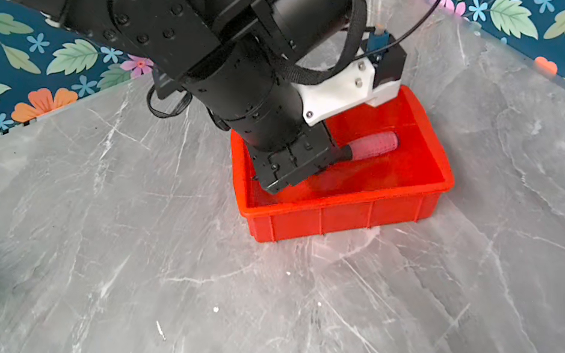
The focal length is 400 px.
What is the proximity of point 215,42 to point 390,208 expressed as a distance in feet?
0.793

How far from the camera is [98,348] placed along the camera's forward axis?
36.3 cm

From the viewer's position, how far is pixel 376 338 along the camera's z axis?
36.0 centimetres

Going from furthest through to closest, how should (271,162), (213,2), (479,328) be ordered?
(479,328), (271,162), (213,2)

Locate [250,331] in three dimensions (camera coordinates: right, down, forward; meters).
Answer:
(-0.030, 0.128, 0.366)

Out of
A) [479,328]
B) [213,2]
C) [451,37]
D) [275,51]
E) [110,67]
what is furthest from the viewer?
[110,67]

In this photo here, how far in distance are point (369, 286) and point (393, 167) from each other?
0.138 meters

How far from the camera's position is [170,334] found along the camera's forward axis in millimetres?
368

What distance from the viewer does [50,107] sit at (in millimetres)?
646

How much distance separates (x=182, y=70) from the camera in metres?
0.238

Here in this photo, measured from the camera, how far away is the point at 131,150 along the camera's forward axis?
20.38 inches

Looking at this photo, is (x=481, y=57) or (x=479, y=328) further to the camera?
(x=481, y=57)

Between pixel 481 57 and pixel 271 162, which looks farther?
pixel 481 57

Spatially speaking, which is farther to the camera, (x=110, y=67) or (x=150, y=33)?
(x=110, y=67)

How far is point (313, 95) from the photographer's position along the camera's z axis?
0.329 metres

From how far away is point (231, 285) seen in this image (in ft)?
1.294

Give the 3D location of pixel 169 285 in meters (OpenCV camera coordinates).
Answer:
(-0.112, 0.100, 0.397)

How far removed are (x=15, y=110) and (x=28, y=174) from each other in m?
0.184

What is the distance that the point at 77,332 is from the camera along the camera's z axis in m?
0.373

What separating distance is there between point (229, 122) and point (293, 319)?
181mm

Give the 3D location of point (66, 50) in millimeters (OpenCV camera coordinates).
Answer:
(-342, -186, 605)

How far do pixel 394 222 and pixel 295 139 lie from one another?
0.518 feet

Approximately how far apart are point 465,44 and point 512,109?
130 mm
